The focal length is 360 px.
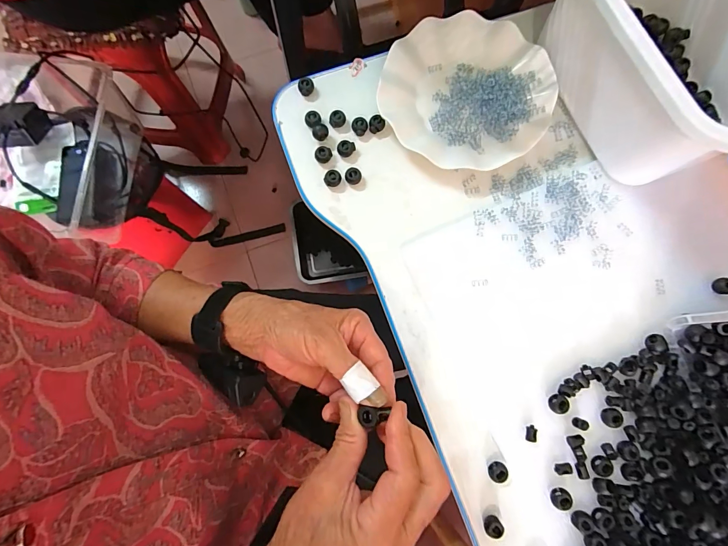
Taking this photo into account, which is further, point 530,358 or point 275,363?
point 530,358

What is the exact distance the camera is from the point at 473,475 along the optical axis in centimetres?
35.1

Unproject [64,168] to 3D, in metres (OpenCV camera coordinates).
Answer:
(-0.566, -0.199, 0.664)

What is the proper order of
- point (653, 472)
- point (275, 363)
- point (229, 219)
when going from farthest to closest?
1. point (229, 219)
2. point (653, 472)
3. point (275, 363)

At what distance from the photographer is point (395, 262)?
1.242ft

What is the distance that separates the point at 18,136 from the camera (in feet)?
2.117

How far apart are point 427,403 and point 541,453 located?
0.116m

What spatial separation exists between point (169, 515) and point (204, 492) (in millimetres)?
31

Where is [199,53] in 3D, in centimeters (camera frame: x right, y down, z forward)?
(-50.8, -68.0, 108.6)

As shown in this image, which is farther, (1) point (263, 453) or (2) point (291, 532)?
(1) point (263, 453)

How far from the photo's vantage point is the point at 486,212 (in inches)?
14.93

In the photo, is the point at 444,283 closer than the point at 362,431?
No

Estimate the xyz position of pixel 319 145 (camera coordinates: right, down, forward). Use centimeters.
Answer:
(-4.9, -14.1, 39.0)

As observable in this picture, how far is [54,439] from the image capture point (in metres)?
0.202

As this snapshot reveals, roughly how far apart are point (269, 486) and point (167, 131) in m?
0.912

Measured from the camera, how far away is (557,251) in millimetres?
377

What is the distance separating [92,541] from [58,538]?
0.028 metres

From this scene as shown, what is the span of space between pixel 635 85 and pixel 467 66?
6.53 inches

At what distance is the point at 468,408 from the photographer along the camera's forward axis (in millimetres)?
353

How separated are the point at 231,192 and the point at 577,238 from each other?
0.951 metres

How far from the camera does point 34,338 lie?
19.6 cm

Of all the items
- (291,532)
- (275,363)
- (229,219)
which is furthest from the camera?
(229,219)

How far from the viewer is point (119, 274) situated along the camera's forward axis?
0.324m
